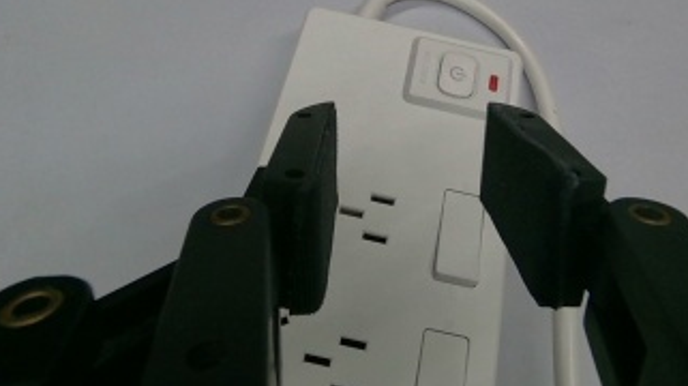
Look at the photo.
Okay, and how long is the switch at pixel (457,266)? In cm, please. Tell me briefly. It measures roughly 2.9 centimetres.
The power button width? In cm, please. Tell me briefly. Approximately 1.3 centimetres.
How wide does the switch at pixel (457,266) measure? In cm, please. Tell me briefly. Maybe 1.4 centimetres.
Find the real distance, not the image one, between the power button at pixel (459,65) and the power strip at pixel (399,335). In cm, please. Tell me briefly. About 9.5 centimetres apart.
distance from camera to the switch at pixel (457,266)? In cm, please. Tell me briefly. Roughly 14.5 centimetres from the viewpoint.
